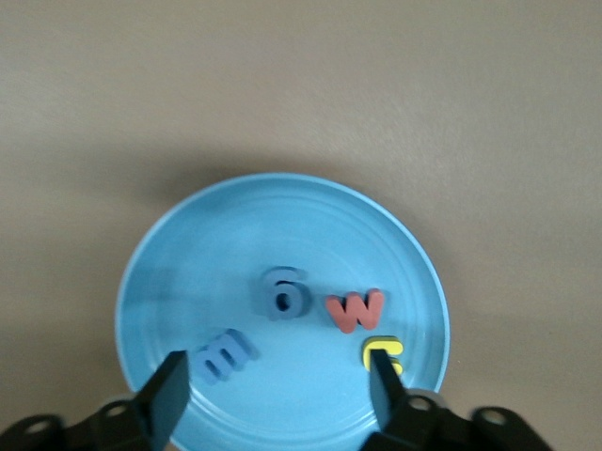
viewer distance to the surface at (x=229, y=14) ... 209 millimetres
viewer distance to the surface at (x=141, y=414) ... 111 millimetres
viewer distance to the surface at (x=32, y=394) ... 255 millimetres
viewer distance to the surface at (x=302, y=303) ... 230 millimetres
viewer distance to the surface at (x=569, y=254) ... 223 millimetres
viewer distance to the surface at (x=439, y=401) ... 108 millimetres
